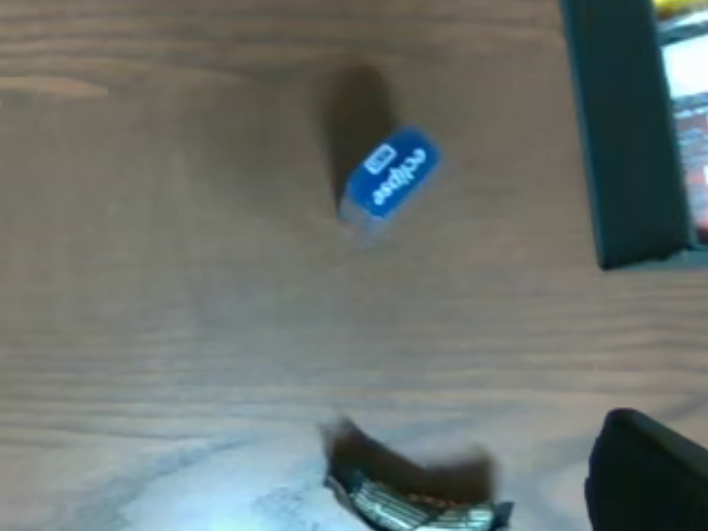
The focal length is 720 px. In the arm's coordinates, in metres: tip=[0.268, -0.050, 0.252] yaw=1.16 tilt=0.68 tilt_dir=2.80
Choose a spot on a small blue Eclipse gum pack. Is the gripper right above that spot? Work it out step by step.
Small blue Eclipse gum pack: pixel (389, 177)
Going straight down, the gripper lands at: (279, 376)
Offset right in the image ≈ 0.045 m
Offset up in the image ≈ 0.080 m
Image right, in the arm's axes = (cos(yaw), sin(yaw)) = (cos(1.16), sin(1.16)) = (0.399, 0.917)
Image up, in the arm's axes = (-sin(yaw), cos(yaw)) = (-0.917, 0.399)
Move = offset right × image right + offset up × image up = 0.045 × (0.399, 0.917) + 0.080 × (-0.917, 0.399) = (-0.055, 0.073) m
Target = tip + move = (0.268, -0.050) + (-0.055, 0.073) = (0.213, 0.023) m
Distance to move = √((-0.055)² + 0.073²) = 0.091 m
Lined up (within 0.02 m)? 0.091 ≥ 0.02, so no
